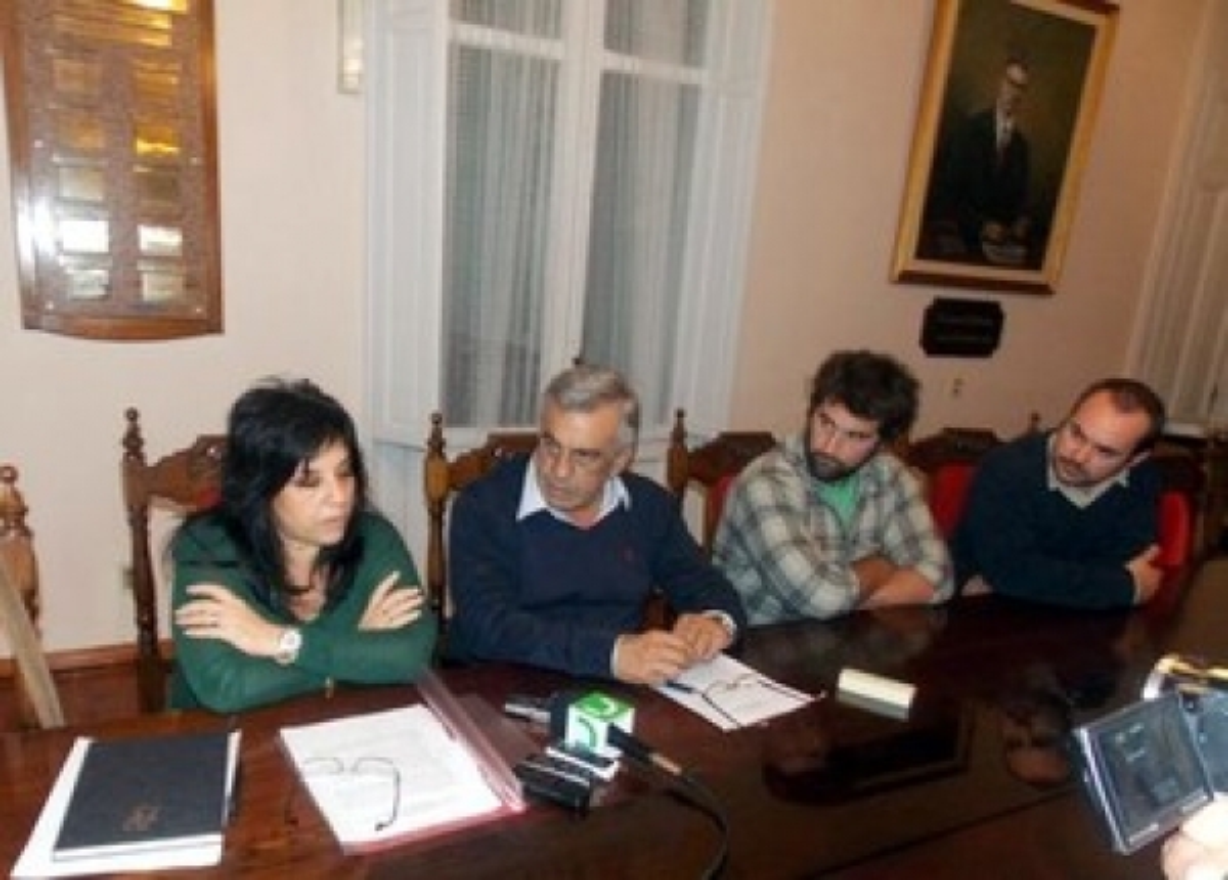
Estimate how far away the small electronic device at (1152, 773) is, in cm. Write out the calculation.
Edge pixels: (1117, 708), (1170, 832)
Actual span across the view ≈ 13.8 cm
Span in pixels = sqrt((1170 - 1117)^2 + (832 - 708)^2) = 135 px
Focal length ≈ 900 px
Depth = focal length * actual span / span in pixels = 900 * 13.8 / 135 = 92.0 cm
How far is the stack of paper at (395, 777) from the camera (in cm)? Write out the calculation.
Edge pixels: (280, 731), (509, 809)
Actual span across the view ≈ 25.9 cm
Span in pixels = sqrt((509 - 280)^2 + (809 - 731)^2) = 242 px
Depth = focal length * actual span / span in pixels = 900 * 25.9 / 242 = 96.3 cm
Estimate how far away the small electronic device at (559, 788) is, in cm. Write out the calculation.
Edge pixels: (514, 766), (591, 805)
Actual span across the view ≈ 9.2 cm
Span in pixels = sqrt((591 - 514)^2 + (805 - 766)^2) = 86 px
Depth = focal length * actual span / span in pixels = 900 * 9.2 / 86 = 96.3 cm
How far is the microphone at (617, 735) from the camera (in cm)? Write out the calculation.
Edge pixels: (550, 730), (684, 770)
Actual span across the view ≈ 16.3 cm
Span in pixels = sqrt((684 - 550)^2 + (770 - 730)^2) = 140 px
Depth = focal length * actual span / span in pixels = 900 * 16.3 / 140 = 104.8 cm
